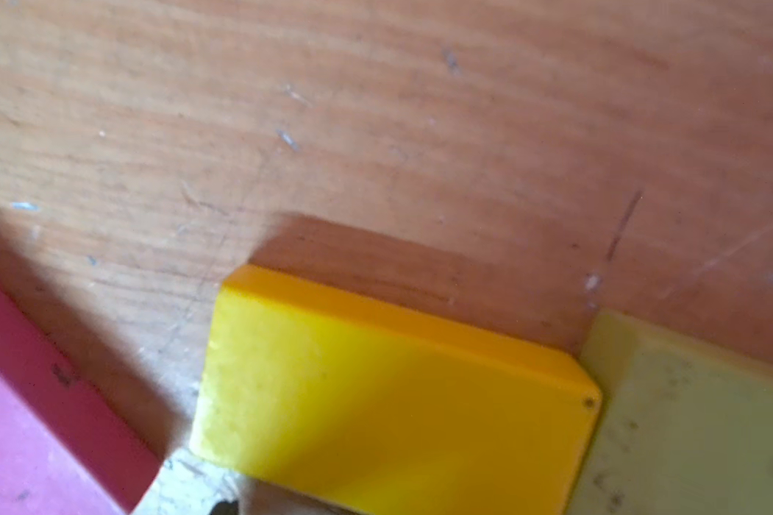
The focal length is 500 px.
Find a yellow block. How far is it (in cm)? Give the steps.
Position in the image: (424, 419)
Edge pixels: (207, 351), (578, 470)
Apparent size = sqrt((578 - 207)^2 + (470 - 351)^2) = 390 px
Real size ≈ 6.0 cm
Distance = focal length * real size / apparent size = 500 * 6.0 / 390 = 7.7 cm
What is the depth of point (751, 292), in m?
0.082
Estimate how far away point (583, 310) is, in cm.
8.6
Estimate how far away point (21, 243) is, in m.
0.102
